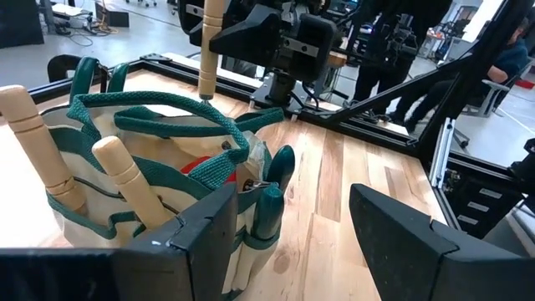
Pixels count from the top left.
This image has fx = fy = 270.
For alignment with the green loop handle at (212, 171), would you move the gripper left or right?
left
Would the gripper still be short of the pale wooden handle at (212, 20) after advancing 0.1 m in the direction it points?
yes
Looking at this frame, how far are the fingertips from the bag at (205, 145)? I need it in m.
roughly 0.072 m
How far left/right must the TCP travel to sit in line with the pale wooden handle at (212, 20)? I need it in m.
left 0.061 m
Is the pale wooden handle at (212, 20) higher or lower than the gripper's aim point in the wrist camera, and by what distance? I need it in m.
up 0.084 m
